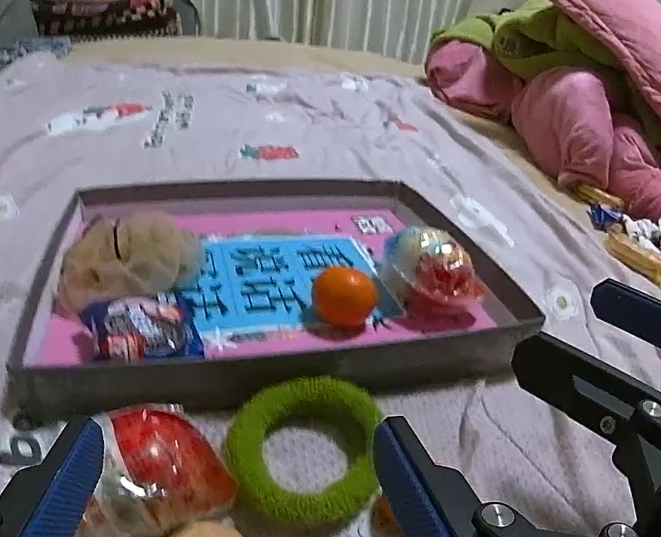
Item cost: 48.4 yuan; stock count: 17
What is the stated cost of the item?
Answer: The stated cost of the item is 48.4 yuan.
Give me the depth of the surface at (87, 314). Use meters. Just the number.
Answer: 0.223
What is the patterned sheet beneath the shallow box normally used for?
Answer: It is normally used to cover a mattress or bed.
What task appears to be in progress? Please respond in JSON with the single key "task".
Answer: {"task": "picking up small items and placing them in a shallow box"}
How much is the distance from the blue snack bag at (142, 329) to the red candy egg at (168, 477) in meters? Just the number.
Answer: 0.087
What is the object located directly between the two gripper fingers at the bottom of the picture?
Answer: It is a fuzzy green ring.
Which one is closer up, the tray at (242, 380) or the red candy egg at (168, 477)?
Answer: red candy egg
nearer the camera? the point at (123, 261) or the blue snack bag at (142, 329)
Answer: blue snack bag
